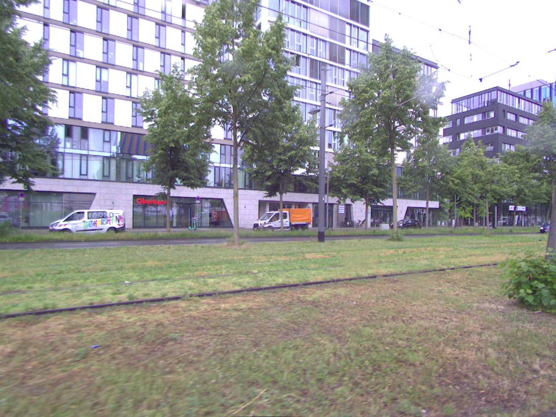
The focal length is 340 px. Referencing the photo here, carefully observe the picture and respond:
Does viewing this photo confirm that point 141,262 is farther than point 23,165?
No

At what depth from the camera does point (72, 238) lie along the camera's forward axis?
2039 cm

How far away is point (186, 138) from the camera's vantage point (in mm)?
15703

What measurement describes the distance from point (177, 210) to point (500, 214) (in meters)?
68.7

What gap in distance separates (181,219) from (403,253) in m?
37.7

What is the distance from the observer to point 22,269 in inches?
295

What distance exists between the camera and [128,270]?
7.56 m

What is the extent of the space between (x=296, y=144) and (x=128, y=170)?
19276mm

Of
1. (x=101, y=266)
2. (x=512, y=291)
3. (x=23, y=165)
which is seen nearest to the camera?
(x=512, y=291)

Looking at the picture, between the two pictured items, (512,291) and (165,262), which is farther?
(165,262)

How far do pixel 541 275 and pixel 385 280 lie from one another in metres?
2.79

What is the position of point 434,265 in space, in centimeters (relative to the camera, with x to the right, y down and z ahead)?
(426, 148, 946)

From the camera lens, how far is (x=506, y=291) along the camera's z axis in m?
5.41

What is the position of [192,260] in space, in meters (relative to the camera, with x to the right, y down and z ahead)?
(-2.34, 1.37, 9.25)

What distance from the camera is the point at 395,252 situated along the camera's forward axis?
12096mm

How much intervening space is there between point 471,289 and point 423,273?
175cm

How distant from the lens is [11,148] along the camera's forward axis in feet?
66.5

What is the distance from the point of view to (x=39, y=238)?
770 inches

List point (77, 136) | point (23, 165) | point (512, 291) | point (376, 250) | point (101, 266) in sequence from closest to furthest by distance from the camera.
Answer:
point (512, 291) < point (101, 266) < point (376, 250) < point (23, 165) < point (77, 136)

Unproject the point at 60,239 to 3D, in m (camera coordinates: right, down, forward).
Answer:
(-12.98, 1.81, 20.01)

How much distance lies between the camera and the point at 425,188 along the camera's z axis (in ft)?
134

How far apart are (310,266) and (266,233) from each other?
19.0m
